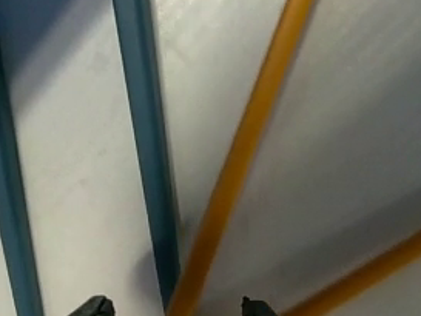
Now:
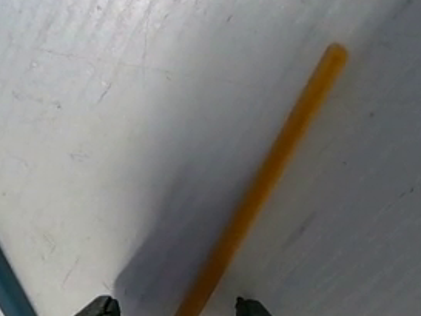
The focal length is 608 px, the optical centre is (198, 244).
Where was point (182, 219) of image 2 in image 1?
[378, 212]
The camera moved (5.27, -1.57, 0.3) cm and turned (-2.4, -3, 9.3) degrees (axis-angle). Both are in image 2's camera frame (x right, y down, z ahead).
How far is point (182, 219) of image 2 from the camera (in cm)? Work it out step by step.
Match in image 1: (378, 212)
Lens distortion: small
Corrected for the turn = (378, 212) rotated by (2.4, 3, -9.3) degrees = (404, 154)
Shift in x = 404 − 182 = 222 px
Pixels from centre = 404 − 198 = 206 px
Depth = (focal length × move right − pixels from centre × move ahead) ÷ shift = (608 × 5.27 − 206 × 0.3) ÷ 222 = (3204.16 − 61.8) ÷ 222 = 3142.36 ÷ 222 = 14.2 cm
